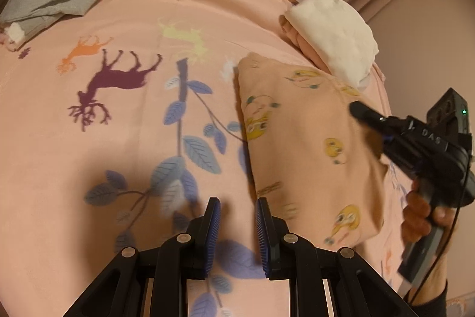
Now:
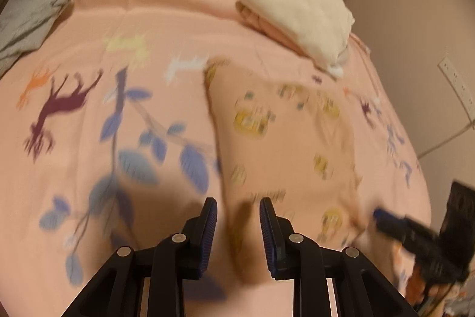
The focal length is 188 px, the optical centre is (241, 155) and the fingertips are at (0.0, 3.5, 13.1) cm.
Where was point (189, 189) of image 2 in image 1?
[245, 181]
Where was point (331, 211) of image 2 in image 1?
[348, 210]
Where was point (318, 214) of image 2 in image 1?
[335, 214]
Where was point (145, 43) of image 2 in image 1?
[201, 39]
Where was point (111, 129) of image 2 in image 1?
[176, 114]
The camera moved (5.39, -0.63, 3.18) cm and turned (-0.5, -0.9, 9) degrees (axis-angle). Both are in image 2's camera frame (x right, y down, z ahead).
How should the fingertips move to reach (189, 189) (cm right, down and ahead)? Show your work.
Same point in image 1: (245, 181)
Lens distortion: small
Corrected for the turn = (245, 181) rotated by (0.5, 0.9, -9) degrees = (252, 178)
Disparity in x = 252 - 189 = 63 px
Pixels from centre = 252 - 241 = 11 px
Depth = (focal length * move right - pixels from centre * move ahead) / disparity = (188 * 5.39 - 11 * 3.18) / 63 = (1013.32 - 34.98) / 63 = 978.34 / 63 = 15.5 cm
Right of the camera ~ -4.5 cm
Down from the camera ~ 3.0 cm
From the fingertips = (right, down, depth) - fingertips = (-4.5, 3.0, 15.5) - (0.0, 3.5, 13.1) = (-4.5, -0.5, 2.4) cm
Between the fingers? no
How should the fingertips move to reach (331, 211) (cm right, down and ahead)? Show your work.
Same point in image 1: (348, 210)
Lens distortion: too large to triangulate
Estimated depth ~ 18.1 cm
Right of the camera ~ 9.8 cm
Down from the camera ~ 6.1 cm
From the fingertips = (right, down, depth) - fingertips = (9.8, 6.1, 18.1) - (0.0, 3.5, 13.1) = (9.8, 2.6, 5.0) cm
Between the fingers? no
